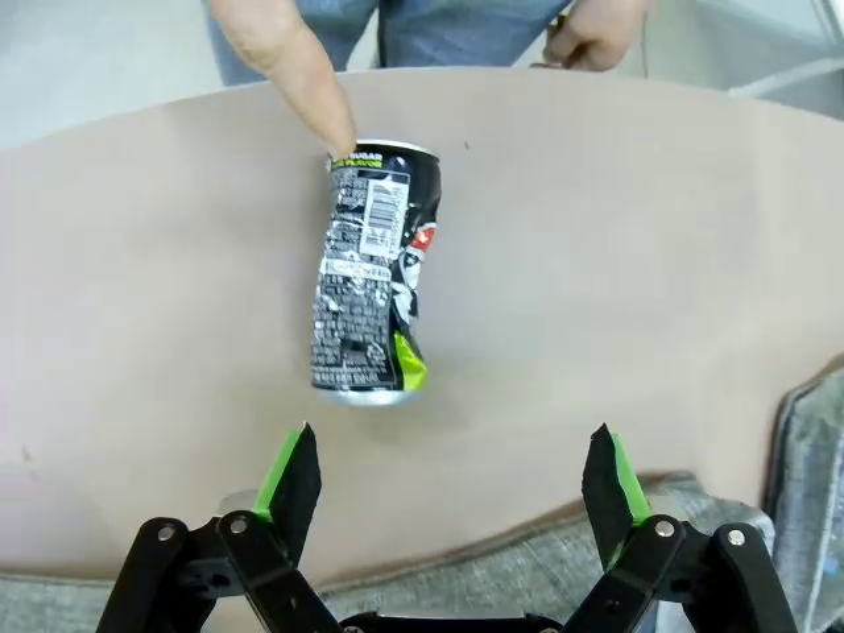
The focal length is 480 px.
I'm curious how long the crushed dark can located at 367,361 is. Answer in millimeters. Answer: 111 mm
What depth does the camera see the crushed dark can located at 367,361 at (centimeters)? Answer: 19.4 cm
